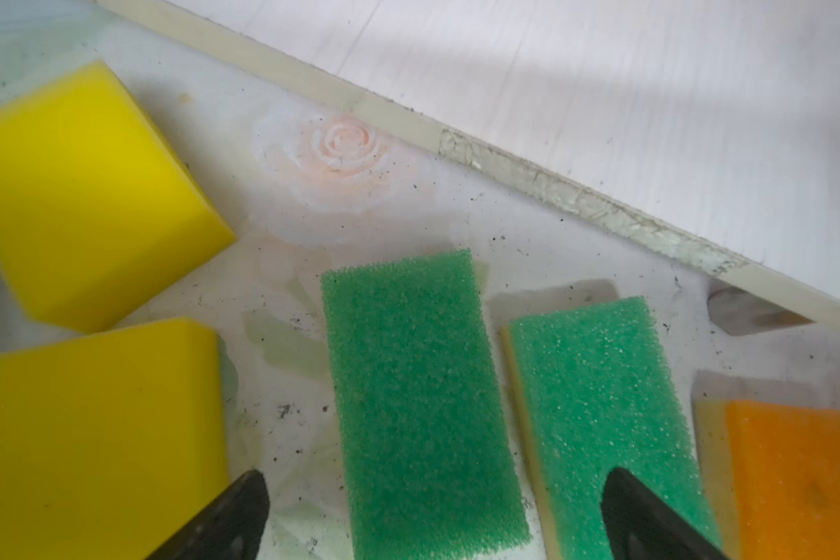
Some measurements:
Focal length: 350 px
### Which is farther from the tips of the gripper's fingers, the yellow sponge at (x=92, y=450) or the green sponge at (x=434, y=495)?
yellow sponge

### For a robot that picked up the green sponge at (x=434, y=495), which way would it carry it to reach the orange sponge at (x=790, y=482), left or right in the frame?
right

